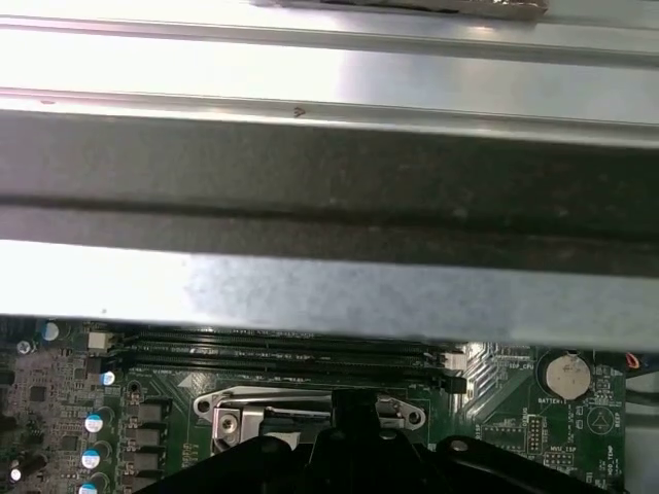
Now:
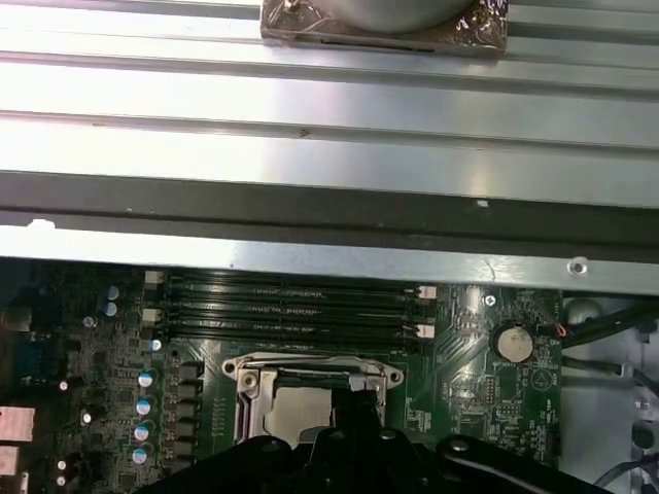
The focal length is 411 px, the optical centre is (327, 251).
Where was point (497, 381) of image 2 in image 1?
[544, 422]
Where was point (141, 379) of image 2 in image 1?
[89, 422]
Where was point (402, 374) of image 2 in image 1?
[423, 413]
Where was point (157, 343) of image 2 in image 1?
[109, 375]
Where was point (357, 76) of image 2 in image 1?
[365, 43]
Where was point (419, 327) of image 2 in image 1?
[447, 356]
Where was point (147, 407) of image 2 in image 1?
[96, 458]
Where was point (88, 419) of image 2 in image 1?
[17, 476]
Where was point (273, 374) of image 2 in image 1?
[259, 415]
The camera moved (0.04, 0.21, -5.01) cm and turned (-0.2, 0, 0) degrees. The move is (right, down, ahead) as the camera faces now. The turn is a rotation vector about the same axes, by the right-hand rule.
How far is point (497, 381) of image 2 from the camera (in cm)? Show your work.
Match in image 1: (544, 422)
Lens distortion: small
With the camera's turn undone = (544, 422) rotated by (0.2, 0, 0) degrees = (544, 420)
Disparity in x = 544 − 497 = 47 px
Pixels from centre = 544 − 327 = 217 px
Depth = (focal length × move right − pixels from centre × move ahead) / disparity = (411 × 0.04 − 217 × (-5.01)) / 47 = (16.44 − (-1087.17)) / 47 = 1103.61 / 47 = 23.5 cm
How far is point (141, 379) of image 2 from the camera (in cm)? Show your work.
Match in image 1: (89, 422)
Lens distortion: small
With the camera's turn undone = (89, 422) rotated by (0.2, 0, 0) degrees = (89, 420)
Disparity in x = 89 − 141 = -52 px
Pixels from centre = 89 − 327 = -238 px
Depth = (focal length × move right − pixels from centre × move ahead) / disparity = (411 × 0.04 − (-238) × (-5.01)) / (-52) = (16.44 − 1192.38) / (-52) = -1175.94 / (-52) = 22.6 cm
